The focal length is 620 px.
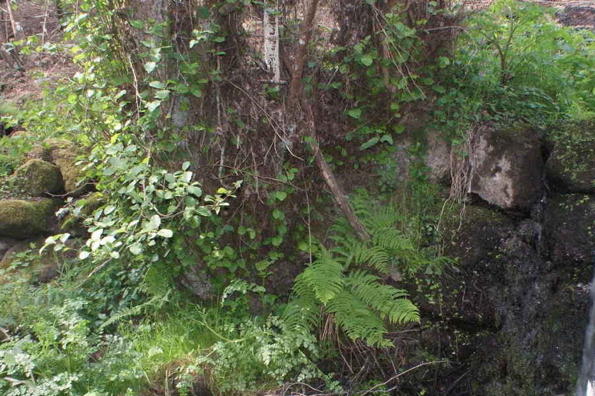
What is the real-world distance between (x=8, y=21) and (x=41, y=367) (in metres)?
10.9

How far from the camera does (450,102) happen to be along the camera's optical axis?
6216 mm

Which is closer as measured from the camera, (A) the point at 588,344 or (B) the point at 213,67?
(A) the point at 588,344

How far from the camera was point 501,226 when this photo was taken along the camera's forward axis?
5865mm

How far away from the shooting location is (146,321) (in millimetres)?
6244

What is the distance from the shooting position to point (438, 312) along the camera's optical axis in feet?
18.7

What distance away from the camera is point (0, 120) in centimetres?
839

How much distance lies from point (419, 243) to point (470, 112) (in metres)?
1.42

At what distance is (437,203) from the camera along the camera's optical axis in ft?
20.3

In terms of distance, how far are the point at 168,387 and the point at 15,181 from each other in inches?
146

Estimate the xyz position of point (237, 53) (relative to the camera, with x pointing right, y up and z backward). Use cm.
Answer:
(-55, 135, -617)

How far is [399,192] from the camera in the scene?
20.9 ft

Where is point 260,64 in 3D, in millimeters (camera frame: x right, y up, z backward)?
(-332, 1268, -6222)

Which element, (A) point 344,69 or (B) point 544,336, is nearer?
(B) point 544,336

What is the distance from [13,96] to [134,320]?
7.25m

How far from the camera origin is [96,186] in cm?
704

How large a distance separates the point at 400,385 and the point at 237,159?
2.63 meters

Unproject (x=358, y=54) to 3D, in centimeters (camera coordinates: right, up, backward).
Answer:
(60, 138, -615)

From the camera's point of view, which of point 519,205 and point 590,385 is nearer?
point 590,385

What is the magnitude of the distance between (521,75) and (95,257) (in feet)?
15.2

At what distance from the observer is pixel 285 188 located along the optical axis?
242 inches
